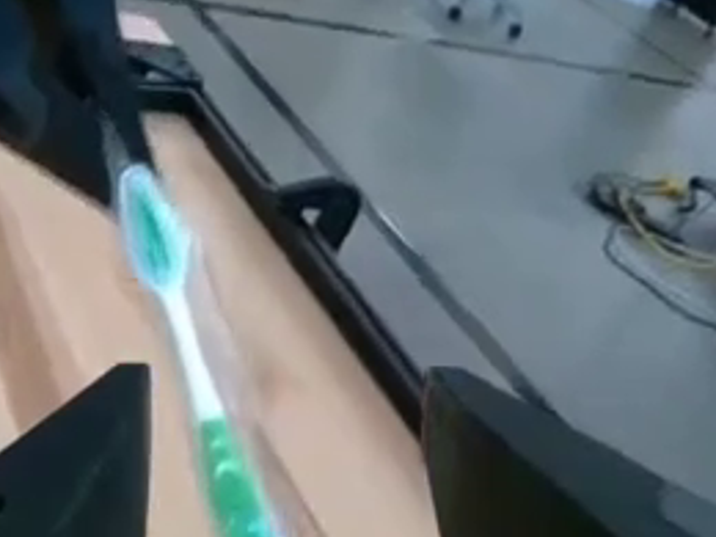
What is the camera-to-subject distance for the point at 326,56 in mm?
3490

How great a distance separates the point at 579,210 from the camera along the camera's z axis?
3.291 metres

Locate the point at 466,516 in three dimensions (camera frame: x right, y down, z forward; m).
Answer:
(0.011, 0.025, 0.095)

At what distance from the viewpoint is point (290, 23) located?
361.6 centimetres

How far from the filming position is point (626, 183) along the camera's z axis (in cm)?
366.6

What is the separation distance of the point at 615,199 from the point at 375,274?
56.36 inches

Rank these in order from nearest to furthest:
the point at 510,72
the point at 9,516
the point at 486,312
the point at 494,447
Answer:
1. the point at 9,516
2. the point at 494,447
3. the point at 486,312
4. the point at 510,72

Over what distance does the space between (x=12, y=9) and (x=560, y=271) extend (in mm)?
2739

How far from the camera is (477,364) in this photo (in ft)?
7.395

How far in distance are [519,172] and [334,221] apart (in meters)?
2.768

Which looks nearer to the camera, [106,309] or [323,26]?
[106,309]

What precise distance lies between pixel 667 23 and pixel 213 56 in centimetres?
413.1

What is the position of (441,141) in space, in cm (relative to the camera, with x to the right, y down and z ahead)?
(28.6, -45.4, 328.3)

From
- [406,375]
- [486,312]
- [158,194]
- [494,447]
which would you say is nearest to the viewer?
[494,447]

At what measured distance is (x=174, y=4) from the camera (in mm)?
3290

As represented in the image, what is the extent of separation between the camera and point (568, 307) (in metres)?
2.698

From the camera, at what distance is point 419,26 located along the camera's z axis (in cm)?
424.9

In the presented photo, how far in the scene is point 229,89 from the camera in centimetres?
290.3

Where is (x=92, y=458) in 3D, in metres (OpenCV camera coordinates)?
(-0.023, 0.017, 0.076)

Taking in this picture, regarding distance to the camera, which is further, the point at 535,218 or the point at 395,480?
the point at 535,218

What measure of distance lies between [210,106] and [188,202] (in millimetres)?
127

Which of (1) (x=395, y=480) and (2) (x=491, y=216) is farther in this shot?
(2) (x=491, y=216)

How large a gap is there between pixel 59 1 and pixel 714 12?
657.8 centimetres
